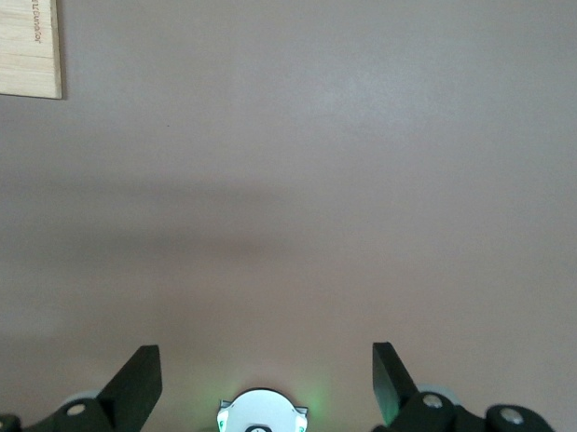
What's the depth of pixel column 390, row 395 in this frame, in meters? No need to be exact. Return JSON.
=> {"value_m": 0.12}
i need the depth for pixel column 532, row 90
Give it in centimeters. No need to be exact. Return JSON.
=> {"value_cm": 59}
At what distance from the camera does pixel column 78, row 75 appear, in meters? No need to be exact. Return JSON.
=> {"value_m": 0.61}
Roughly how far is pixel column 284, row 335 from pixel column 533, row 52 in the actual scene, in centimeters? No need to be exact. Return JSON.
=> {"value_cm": 66}
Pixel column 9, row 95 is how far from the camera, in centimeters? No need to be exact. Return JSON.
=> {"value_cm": 62}
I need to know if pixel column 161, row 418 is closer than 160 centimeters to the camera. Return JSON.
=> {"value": true}
